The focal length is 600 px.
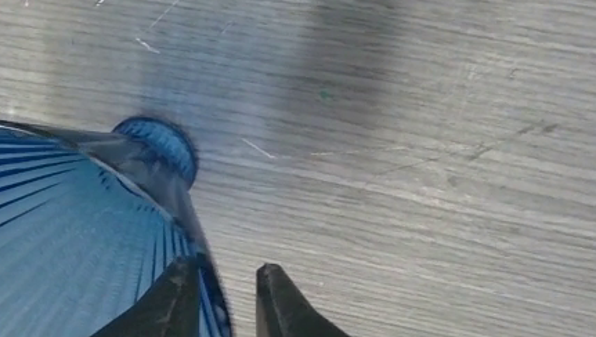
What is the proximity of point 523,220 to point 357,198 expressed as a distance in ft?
0.168

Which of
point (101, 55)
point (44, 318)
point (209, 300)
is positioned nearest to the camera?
point (209, 300)

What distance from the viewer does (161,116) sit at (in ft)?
0.634

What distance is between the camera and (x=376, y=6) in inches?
6.71

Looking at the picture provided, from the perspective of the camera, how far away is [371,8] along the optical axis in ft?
0.561

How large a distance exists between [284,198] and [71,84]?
3.14 inches

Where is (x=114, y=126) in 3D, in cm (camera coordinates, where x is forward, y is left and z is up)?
(19.7, 6.2, 1.4)

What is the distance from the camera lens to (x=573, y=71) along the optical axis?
172 millimetres

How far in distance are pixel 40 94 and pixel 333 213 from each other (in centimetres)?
10.6

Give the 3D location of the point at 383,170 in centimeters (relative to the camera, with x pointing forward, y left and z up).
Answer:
(19.1, -2.6, -0.1)

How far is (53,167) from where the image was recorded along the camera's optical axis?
0.552ft

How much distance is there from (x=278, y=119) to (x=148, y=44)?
0.046 metres

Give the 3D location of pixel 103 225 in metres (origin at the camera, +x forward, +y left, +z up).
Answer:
(0.183, 0.062, -0.018)

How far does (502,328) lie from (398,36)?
108 mm

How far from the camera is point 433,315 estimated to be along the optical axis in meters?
0.213

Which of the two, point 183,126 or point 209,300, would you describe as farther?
point 183,126

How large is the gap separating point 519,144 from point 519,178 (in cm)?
1.1

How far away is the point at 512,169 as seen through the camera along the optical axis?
0.610 feet

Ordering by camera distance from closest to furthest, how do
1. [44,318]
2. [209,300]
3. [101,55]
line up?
[209,300] → [44,318] → [101,55]

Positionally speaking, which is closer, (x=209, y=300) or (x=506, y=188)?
(x=209, y=300)

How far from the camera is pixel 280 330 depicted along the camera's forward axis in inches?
3.78

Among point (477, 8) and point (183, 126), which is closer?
point (477, 8)

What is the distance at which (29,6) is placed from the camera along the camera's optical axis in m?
0.182
